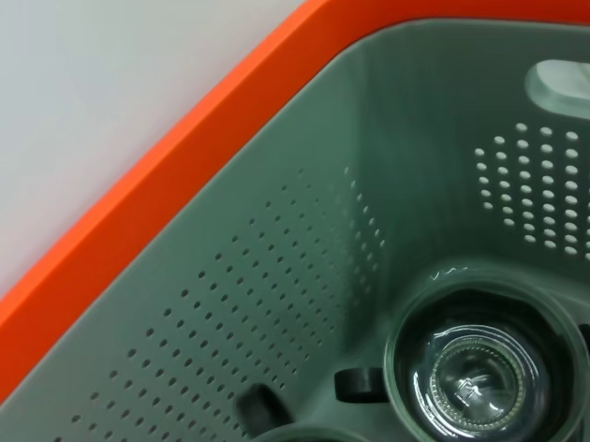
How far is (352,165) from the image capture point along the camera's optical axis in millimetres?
263

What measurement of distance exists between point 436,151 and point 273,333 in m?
0.117

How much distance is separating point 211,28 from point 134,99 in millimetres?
40

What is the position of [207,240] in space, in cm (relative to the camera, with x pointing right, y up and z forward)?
(-3.5, -0.8, 22.4)

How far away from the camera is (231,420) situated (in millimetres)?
284

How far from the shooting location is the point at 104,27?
18.6 cm

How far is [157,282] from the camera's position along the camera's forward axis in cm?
21.6

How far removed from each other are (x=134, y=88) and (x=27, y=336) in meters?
0.091

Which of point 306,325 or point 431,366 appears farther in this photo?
point 306,325

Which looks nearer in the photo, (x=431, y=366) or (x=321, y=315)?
(x=431, y=366)

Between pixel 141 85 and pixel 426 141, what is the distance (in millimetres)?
131

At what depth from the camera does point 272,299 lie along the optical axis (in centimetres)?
26.7

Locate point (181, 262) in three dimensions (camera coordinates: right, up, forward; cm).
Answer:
(-4.4, -1.6, 22.0)

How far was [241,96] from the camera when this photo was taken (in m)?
0.209

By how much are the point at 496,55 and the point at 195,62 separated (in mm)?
112

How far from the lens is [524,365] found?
0.235 m

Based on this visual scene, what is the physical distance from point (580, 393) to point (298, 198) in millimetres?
130

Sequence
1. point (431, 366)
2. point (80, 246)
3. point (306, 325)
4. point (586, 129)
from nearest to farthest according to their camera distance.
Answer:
point (80, 246), point (586, 129), point (431, 366), point (306, 325)

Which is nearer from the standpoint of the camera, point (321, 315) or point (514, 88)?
point (514, 88)

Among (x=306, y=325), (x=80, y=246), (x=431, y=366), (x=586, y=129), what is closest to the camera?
(x=80, y=246)

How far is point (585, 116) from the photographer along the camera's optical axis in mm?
218

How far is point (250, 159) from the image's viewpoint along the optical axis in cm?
22.3

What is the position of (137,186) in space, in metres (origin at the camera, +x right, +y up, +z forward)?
(-0.054, 0.012, 0.195)
